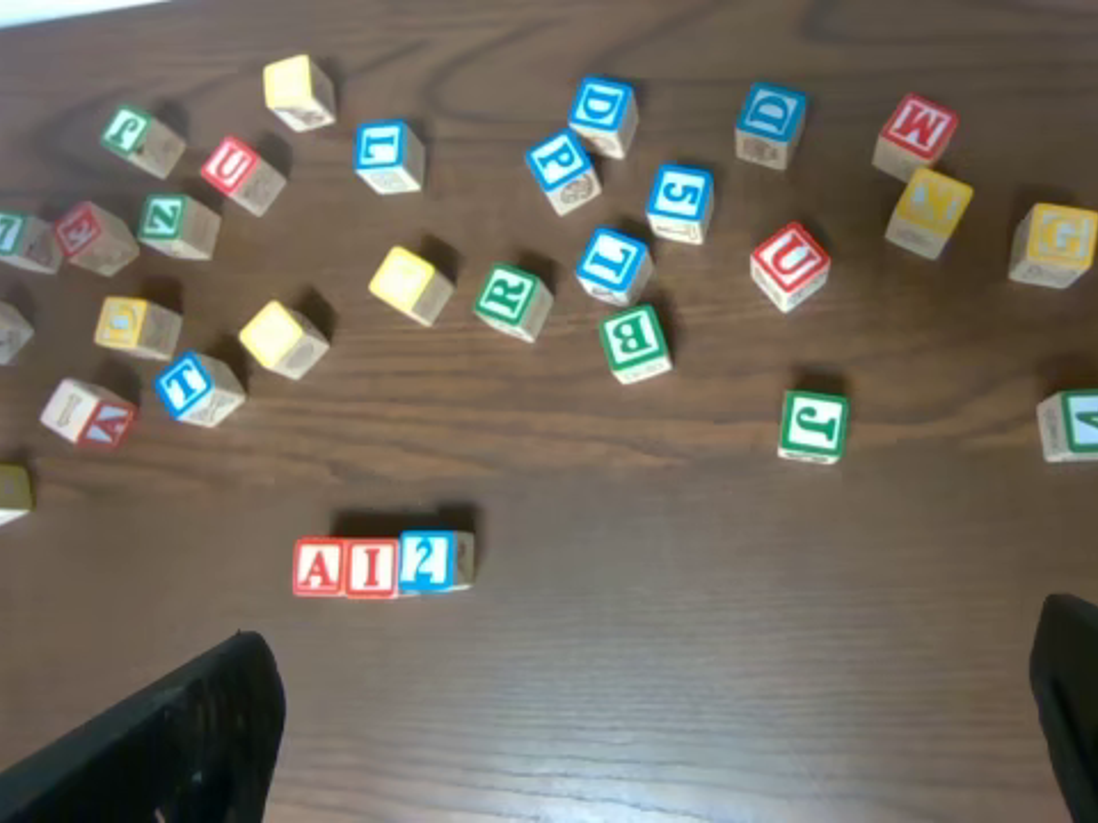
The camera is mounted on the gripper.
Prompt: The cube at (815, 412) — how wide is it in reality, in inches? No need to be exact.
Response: The real-world width of the cube at (815, 412) is close to 1 in.

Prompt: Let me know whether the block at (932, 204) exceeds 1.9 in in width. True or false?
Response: False.

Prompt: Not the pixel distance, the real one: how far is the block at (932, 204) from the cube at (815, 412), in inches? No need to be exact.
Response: The 3D distance between the block at (932, 204) and the cube at (815, 412) comes to 5 in.

